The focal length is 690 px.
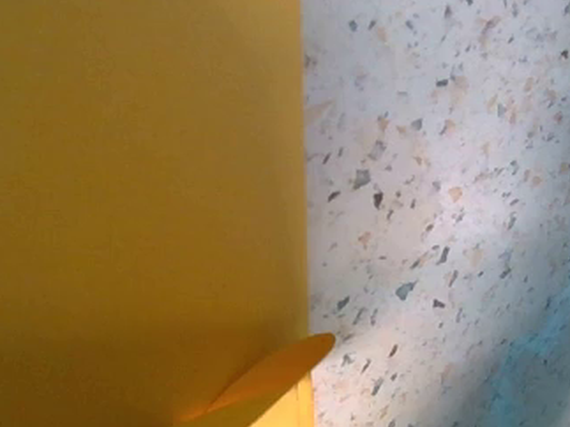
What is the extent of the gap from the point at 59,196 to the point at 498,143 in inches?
3.01

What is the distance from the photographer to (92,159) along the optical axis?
6.7 cm

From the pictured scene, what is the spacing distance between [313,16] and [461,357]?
82 millimetres

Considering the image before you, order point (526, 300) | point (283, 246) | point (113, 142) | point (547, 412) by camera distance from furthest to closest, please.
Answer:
point (547, 412), point (526, 300), point (283, 246), point (113, 142)

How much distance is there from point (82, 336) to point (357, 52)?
0.153 ft

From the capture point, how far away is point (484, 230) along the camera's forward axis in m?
0.123

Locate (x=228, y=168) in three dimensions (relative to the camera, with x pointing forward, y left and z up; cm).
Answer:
(7.8, 0.6, 0.5)

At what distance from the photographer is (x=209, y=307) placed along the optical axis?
3.27 inches

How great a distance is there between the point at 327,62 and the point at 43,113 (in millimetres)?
35

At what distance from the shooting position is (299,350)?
0.309 ft

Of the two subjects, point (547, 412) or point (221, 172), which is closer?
point (221, 172)

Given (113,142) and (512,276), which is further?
(512,276)

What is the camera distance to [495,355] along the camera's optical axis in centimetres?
14.6

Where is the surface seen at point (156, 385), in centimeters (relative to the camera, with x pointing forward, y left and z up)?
(8.1, 1.5, -2.0)

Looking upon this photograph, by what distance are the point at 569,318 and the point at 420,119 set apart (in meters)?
0.093

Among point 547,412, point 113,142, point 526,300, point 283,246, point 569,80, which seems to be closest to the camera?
point 113,142

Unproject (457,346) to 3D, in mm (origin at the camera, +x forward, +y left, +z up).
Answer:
(133, -34, -26)

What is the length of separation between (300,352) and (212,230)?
0.081 feet

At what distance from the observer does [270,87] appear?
7.8 centimetres

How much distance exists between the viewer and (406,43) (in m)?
0.091

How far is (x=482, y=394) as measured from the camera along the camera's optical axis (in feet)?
0.489

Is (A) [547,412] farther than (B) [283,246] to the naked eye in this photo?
Yes

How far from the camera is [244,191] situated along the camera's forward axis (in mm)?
81
